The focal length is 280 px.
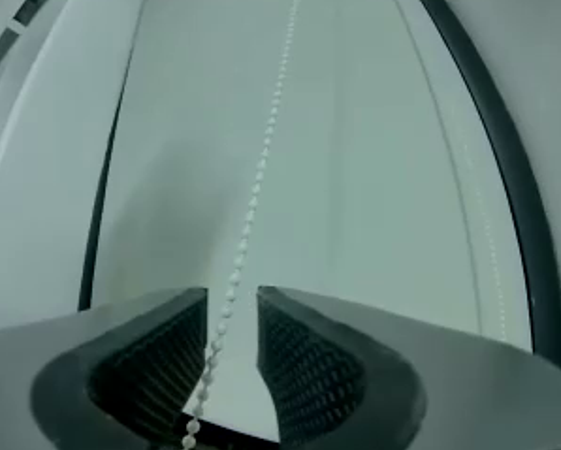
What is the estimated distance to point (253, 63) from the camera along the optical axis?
1.575ft

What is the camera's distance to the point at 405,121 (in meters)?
0.362

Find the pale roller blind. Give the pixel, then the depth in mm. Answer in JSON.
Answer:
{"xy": [251, 29], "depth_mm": 496}

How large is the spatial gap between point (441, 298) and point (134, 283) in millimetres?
495

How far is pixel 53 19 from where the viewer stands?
0.910m

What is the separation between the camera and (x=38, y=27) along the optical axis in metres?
0.938

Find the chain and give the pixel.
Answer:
[275, 106]

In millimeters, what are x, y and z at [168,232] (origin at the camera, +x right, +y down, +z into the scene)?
(-201, 19, 500)

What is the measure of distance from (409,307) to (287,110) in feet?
1.079

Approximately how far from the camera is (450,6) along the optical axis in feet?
1.078

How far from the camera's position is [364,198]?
1.225 ft

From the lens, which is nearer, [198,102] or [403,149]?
[403,149]

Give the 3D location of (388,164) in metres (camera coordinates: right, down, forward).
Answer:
(0.143, -0.074, 0.366)

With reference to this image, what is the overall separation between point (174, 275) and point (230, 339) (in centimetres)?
14.7

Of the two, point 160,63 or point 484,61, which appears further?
point 160,63

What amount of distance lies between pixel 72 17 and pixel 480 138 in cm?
92.0

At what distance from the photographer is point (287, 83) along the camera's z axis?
444 mm

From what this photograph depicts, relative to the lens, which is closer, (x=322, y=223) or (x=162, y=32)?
(x=322, y=223)

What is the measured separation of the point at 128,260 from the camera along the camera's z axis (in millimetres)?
530
